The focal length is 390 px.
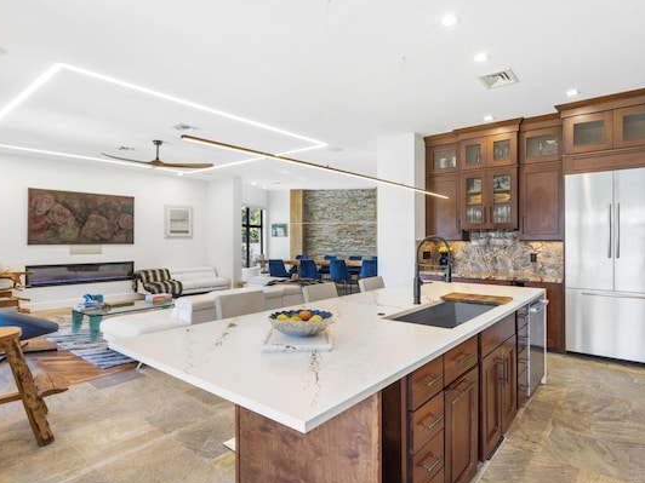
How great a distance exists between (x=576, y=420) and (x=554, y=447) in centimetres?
48

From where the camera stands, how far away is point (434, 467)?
5.28ft

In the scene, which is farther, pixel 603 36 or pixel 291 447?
pixel 603 36

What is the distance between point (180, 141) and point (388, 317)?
16.4ft

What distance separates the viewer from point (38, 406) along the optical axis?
8.58 feet

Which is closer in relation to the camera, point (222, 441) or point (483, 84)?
point (222, 441)

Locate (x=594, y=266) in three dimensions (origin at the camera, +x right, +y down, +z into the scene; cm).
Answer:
(291, 27, 407)

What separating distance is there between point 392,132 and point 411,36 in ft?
8.47

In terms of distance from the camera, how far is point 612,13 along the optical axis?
257 centimetres

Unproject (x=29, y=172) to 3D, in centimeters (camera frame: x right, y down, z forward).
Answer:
(-525, -124, 729)

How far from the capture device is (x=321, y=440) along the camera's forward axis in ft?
4.59

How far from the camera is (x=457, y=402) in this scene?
1.79m

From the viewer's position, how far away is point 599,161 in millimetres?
4063

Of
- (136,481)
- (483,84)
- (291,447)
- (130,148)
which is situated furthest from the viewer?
(130,148)

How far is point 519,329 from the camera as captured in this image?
8.91 ft

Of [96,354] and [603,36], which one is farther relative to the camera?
[96,354]

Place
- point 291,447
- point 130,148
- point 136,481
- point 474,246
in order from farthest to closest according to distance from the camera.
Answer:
point 130,148, point 474,246, point 136,481, point 291,447

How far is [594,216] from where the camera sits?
4072 mm

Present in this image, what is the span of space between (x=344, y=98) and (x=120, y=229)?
6.24m

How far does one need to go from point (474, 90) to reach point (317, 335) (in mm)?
3310

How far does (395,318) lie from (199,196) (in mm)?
8498

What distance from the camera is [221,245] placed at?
976cm

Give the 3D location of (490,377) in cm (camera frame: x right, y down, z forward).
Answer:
(94, 76, 216)
